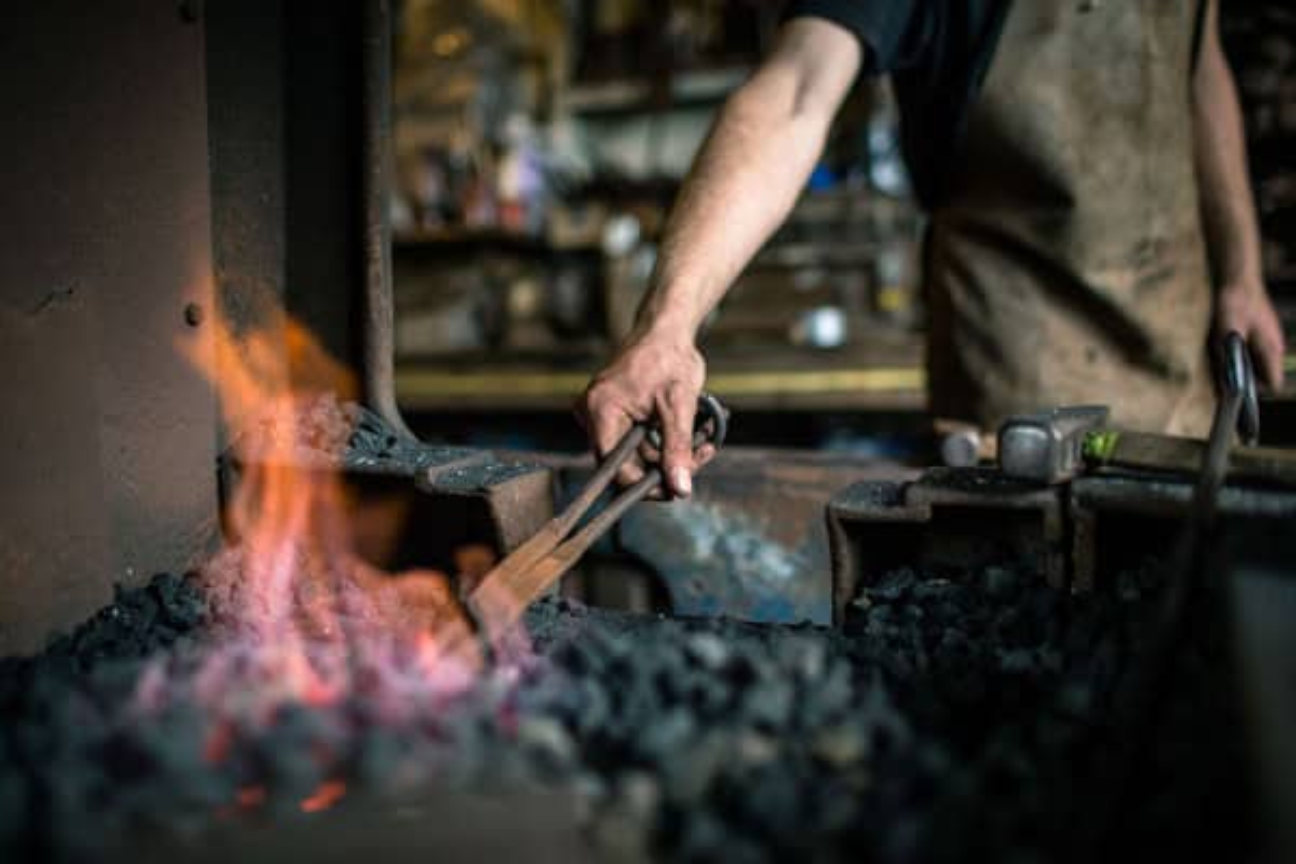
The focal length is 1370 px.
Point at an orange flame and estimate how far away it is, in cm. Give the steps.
Pixel: (307, 519)
Endpoints: (217, 316), (312, 800)
Size in the image = √((312 - 217)² + (800 - 316)²) = 493 px
Actual size ≈ 33.4 cm
Distance from the camera = focal length · actual size / size in the image = 1370 · 33.4 / 493 = 92.8 cm
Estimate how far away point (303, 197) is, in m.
1.010
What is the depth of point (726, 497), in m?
1.146
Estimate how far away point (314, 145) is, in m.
1.005
